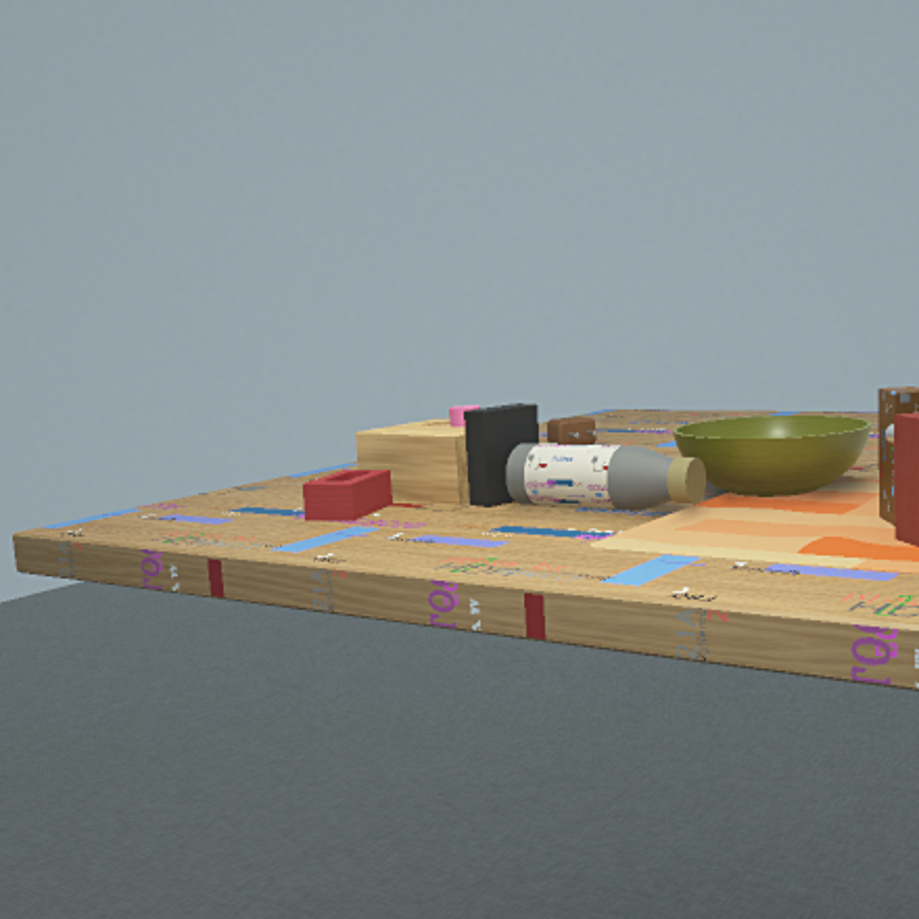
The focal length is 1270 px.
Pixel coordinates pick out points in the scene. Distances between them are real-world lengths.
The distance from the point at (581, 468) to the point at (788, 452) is 13.6 cm.
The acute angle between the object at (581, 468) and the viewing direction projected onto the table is 53 degrees.
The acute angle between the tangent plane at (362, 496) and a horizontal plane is 90 degrees.
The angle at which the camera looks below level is 7 degrees.
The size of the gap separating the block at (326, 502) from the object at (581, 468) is 9.7 cm.
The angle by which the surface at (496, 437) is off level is 90 degrees.
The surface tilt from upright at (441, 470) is 0 degrees.
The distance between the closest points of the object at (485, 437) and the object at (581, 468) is 1.0 cm.
